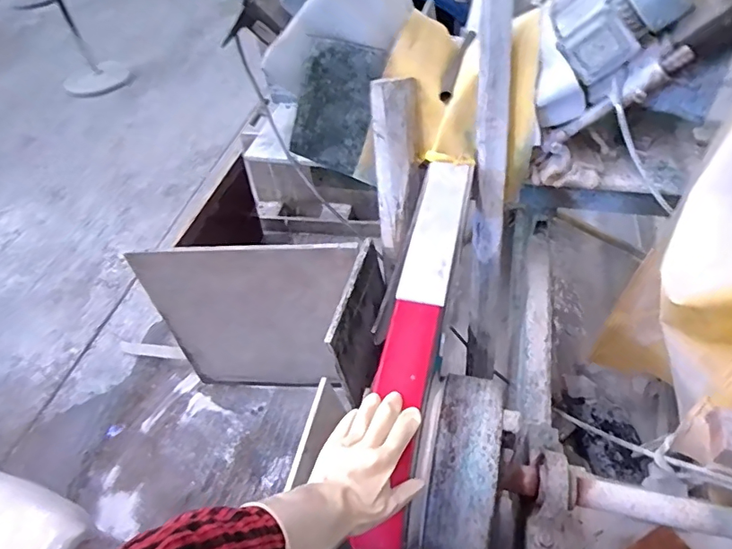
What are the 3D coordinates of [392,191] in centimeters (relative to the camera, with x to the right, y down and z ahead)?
(5.4, -17.0, 103.0)

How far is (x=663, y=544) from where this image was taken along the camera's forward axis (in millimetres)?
812

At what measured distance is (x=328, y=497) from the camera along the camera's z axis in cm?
51.5

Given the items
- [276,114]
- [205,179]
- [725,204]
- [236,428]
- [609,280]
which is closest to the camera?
[725,204]

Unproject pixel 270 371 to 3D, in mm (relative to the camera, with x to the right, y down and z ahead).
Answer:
(-271, 276, 1424)

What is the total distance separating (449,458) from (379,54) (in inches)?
29.50

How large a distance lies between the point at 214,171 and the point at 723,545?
1.998 meters

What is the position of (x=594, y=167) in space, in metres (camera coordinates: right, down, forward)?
(0.449, -0.211, 0.986)

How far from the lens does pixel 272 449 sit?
4.472 ft

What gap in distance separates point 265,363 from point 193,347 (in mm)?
197

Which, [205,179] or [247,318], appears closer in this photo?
[247,318]

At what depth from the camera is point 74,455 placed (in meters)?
1.340

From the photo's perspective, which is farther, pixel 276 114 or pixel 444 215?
pixel 276 114

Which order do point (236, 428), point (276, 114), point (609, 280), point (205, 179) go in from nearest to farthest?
point (276, 114)
point (236, 428)
point (609, 280)
point (205, 179)

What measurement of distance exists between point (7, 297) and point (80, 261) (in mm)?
237

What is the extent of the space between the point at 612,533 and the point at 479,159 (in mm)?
712

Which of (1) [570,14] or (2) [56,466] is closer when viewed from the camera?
(1) [570,14]

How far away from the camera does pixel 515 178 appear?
0.998 m

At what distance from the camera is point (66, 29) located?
2.221 meters

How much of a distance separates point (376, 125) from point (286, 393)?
0.854 m

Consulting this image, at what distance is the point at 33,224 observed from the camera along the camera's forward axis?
5.899 ft

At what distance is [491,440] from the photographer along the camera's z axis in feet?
2.085

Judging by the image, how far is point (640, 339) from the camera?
1.127 metres
